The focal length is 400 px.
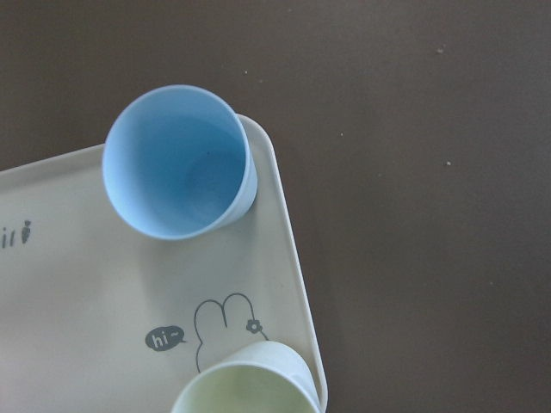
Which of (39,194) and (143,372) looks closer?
(143,372)

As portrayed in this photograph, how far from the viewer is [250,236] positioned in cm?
27.4

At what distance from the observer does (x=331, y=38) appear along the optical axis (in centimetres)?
28.2

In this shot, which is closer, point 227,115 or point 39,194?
point 227,115

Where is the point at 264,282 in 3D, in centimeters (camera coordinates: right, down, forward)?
(-0.8, 5.2, 27.0)

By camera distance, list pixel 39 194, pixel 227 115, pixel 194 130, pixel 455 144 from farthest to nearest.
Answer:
pixel 39 194 → pixel 455 144 → pixel 194 130 → pixel 227 115

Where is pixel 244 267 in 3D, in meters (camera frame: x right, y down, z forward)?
(-0.022, 0.042, 0.272)

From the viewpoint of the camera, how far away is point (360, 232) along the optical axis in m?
0.267

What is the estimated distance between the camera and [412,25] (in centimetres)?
27.6

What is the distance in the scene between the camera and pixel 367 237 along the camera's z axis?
0.266 m

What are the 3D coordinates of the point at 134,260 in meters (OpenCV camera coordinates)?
(-0.101, 0.039, 0.283)

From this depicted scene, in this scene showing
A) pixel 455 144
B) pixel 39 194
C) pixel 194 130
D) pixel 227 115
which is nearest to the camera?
pixel 227 115

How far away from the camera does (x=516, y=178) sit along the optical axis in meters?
0.258

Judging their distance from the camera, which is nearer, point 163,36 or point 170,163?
point 170,163

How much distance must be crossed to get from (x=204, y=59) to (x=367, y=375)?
0.247 metres

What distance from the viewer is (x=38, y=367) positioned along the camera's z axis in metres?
0.284

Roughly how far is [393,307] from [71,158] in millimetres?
252

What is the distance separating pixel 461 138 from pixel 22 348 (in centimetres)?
34.1

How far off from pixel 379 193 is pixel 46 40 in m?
0.279

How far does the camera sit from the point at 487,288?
9.99 inches

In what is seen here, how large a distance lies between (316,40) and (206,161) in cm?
11.6

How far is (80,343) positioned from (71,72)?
0.202 m

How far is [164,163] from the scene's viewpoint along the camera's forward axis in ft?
0.832
